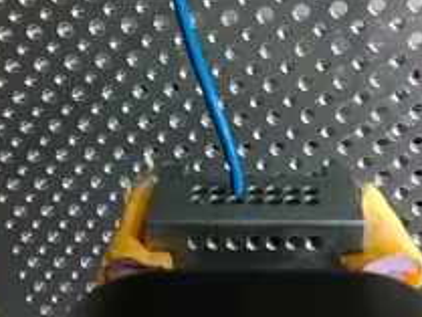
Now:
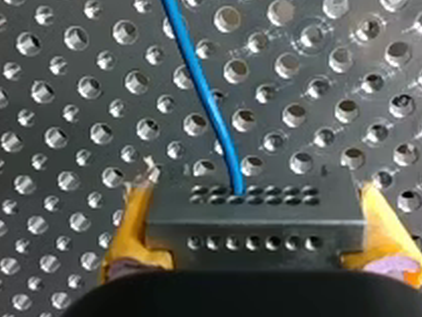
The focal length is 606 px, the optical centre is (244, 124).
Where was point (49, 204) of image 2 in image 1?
hidden
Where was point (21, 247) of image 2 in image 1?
hidden
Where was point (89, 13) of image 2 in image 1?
[252, 103]
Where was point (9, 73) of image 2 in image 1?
[191, 137]
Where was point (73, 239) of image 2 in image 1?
hidden
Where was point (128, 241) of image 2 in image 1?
on the gripper
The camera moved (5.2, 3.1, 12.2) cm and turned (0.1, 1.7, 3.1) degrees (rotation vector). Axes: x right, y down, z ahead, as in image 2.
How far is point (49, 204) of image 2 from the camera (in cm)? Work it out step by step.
In image 1: hidden, so can't triangulate
Depth ≈ 26.7 cm
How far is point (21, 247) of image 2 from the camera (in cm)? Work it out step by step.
In image 1: hidden, so can't triangulate
Depth ≈ 27.8 cm
